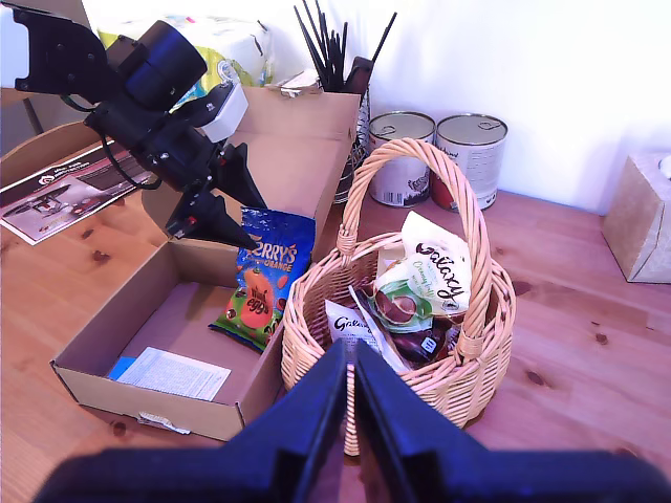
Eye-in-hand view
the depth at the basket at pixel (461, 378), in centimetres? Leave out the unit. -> 36.9
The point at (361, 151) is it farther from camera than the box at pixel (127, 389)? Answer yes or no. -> Yes
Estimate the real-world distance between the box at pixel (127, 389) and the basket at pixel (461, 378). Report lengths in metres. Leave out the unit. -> 0.296
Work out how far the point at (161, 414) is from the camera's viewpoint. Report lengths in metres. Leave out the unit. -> 0.447
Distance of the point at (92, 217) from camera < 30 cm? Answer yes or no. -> No
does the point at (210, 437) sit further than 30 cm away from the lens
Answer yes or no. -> Yes
